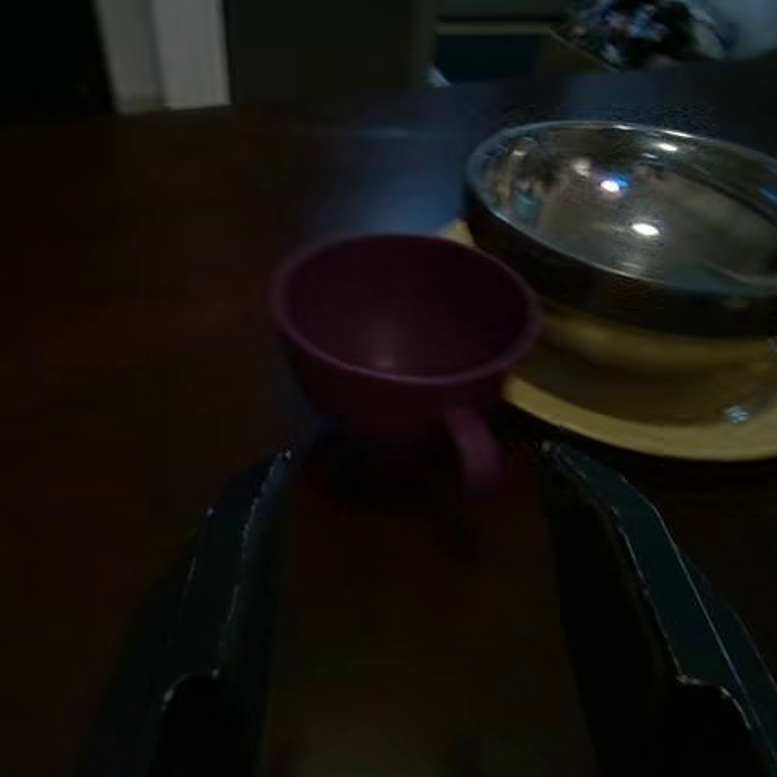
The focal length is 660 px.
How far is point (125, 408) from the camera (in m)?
0.285
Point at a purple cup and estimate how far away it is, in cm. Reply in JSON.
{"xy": [403, 332], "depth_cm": 28.2}
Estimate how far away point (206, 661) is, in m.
0.065
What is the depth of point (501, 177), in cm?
31.9
